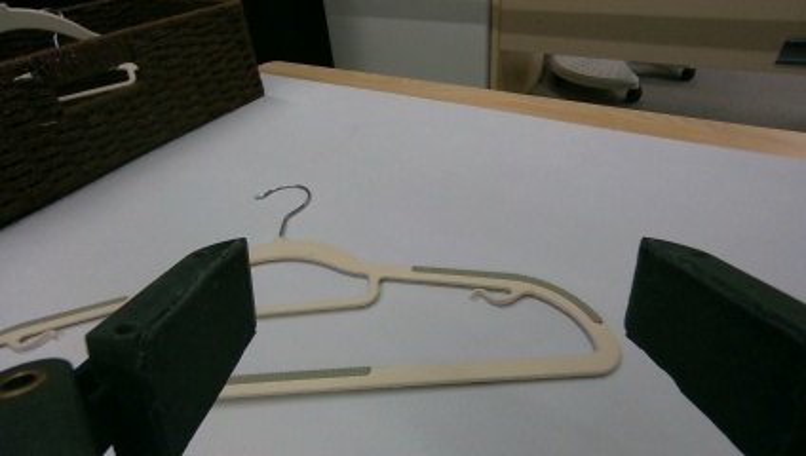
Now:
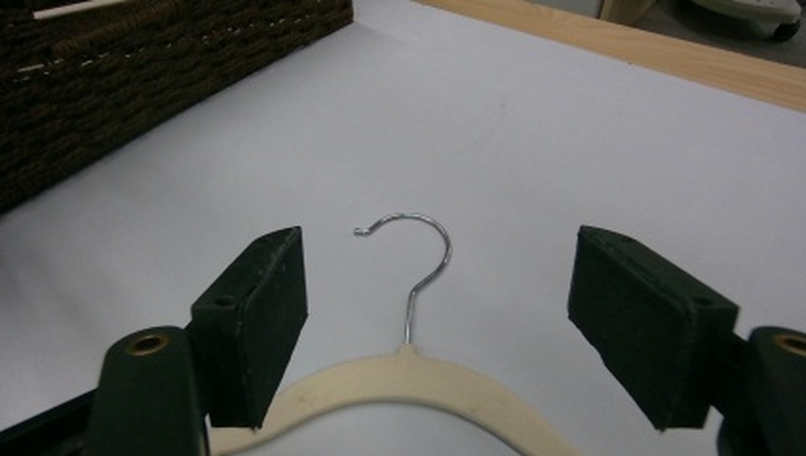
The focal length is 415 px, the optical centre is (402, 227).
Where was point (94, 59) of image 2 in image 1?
[87, 118]
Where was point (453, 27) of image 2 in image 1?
[331, 92]
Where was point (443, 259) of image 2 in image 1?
[305, 201]
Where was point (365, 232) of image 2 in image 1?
[262, 197]
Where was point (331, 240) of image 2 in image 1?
[241, 203]
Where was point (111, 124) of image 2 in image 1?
[95, 160]
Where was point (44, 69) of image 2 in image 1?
[56, 124]
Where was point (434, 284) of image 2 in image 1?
[299, 213]
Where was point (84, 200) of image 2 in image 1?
[77, 206]
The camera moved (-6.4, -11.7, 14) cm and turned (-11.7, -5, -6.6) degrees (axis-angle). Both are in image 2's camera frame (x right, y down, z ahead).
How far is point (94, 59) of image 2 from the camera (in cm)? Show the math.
In image 1: (87, 118)
Lens distortion: small
With the camera's turn undone = (87, 118) rotated by (11.7, 5, 6.6) degrees = (137, -5)
Shift in y = -5 − 59 = -64 px
Pixels from centre = -5 − 227 = -232 px
Depth = (focal length × move down − pixels from centre × move ahead) ÷ shift = (415 × (-11.7) − (-232) × 14) ÷ (-64) = (-4855.5 − (-3248)) ÷ (-64) = -1607.5 ÷ (-64) = 25.1 cm
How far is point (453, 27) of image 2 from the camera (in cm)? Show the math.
In image 1: (331, 92)
Lens distortion: small
With the camera's turn undone = (331, 92) rotated by (11.7, 5, 6.6) degrees = (385, -14)
Shift in x = 385 − 453 = -68 px
Pixels from centre = 385 − 402 = -17 px
Depth = (focal length × move right − pixels from centre × move ahead) ÷ shift = (415 × (-6.4) − (-17) × 14) ÷ (-68) = (-2656 − (-238)) ÷ (-68) = -2418 ÷ (-68) = 35.6 cm
